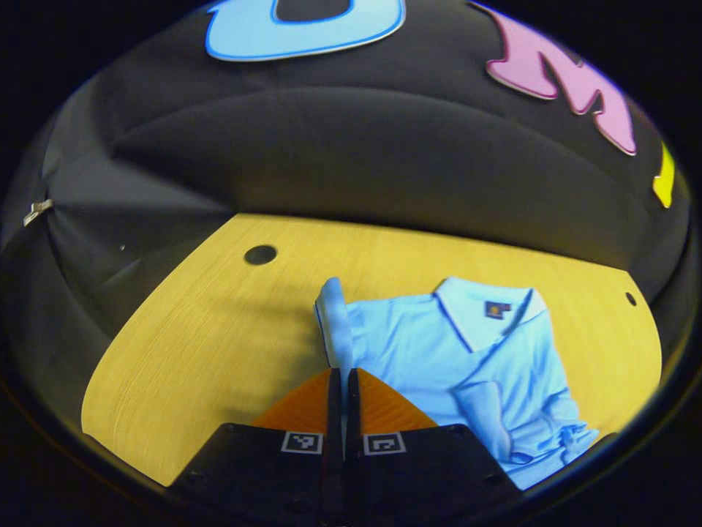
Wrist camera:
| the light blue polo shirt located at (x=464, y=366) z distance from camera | 204 millimetres. |
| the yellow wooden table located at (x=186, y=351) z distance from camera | 200 millimetres. |
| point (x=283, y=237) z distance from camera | 391 millimetres. |
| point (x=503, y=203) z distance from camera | 310 millimetres. |
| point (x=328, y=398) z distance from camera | 95 millimetres. |
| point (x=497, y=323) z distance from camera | 249 millimetres. |
